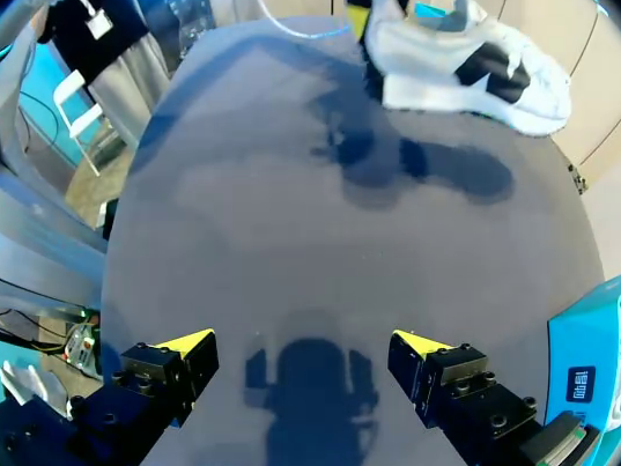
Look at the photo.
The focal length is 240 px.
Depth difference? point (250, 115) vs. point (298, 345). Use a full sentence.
Along the optical axis, point (250, 115) is offset behind point (298, 345) by 13.3 cm.
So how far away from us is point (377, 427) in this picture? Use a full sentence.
The camera sees point (377, 427) at a depth of 18.7 cm.
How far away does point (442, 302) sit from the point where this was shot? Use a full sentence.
From where the picture was taken, point (442, 302) is about 23.8 cm away.
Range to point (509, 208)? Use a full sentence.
Point (509, 208) has a depth from the camera of 28.6 cm.
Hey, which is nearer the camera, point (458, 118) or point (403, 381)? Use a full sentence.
Looking at point (458, 118) and point (403, 381), the camera sits closer to point (403, 381).
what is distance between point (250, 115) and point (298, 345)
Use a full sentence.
A straight line from point (250, 115) to point (298, 345) would be 34.6 cm long.
